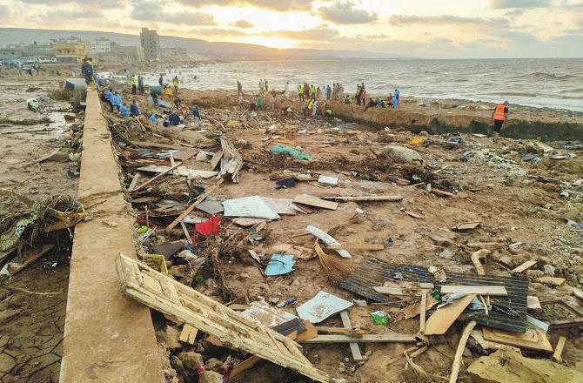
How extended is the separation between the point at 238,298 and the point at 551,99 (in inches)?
1268

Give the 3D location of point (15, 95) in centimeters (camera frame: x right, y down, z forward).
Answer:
(-1718, -598, 2038)

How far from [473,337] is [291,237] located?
335cm

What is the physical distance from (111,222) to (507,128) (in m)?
17.8

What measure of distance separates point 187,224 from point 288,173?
13.2ft

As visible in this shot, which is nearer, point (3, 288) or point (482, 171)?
point (3, 288)

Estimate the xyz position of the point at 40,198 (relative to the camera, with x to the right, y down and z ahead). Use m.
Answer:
(-4.83, 0.14, 6.30)

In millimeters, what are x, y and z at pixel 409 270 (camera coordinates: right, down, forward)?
(1857, 1240, 5160)

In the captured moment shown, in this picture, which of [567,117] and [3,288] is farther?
[567,117]

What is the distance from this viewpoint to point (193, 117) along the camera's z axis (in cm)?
1756

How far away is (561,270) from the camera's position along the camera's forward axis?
5293 mm

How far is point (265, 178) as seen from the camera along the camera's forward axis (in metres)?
9.16

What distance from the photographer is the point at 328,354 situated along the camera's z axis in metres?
3.66

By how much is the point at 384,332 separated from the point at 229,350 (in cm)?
186

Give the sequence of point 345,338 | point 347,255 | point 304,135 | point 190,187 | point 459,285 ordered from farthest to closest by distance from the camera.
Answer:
point 304,135 → point 190,187 → point 347,255 → point 459,285 → point 345,338

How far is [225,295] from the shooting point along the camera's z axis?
14.4 feet

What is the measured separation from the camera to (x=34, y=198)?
20.6 ft

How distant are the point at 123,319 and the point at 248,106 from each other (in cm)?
2123

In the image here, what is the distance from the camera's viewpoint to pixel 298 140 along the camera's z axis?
1473cm

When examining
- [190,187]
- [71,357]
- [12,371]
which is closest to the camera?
[71,357]

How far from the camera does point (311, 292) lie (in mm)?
4699

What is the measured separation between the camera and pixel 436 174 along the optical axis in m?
9.93
